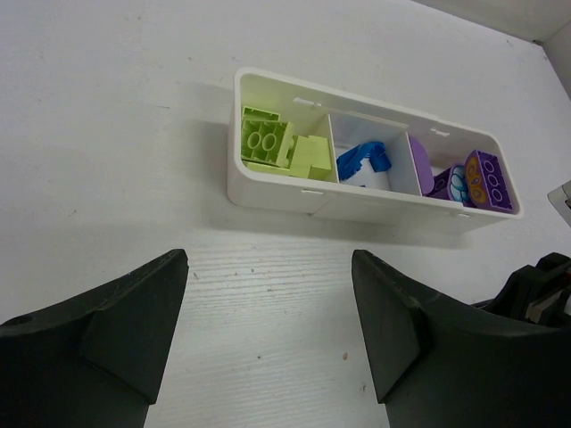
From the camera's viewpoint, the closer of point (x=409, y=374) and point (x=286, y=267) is point (x=409, y=374).
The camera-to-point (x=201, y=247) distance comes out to 0.260 m.
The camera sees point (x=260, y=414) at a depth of 0.232 m.
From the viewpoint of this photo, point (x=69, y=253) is 0.225 m away.
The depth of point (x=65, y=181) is 0.241 m.
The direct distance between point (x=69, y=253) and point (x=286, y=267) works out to 0.153 m.
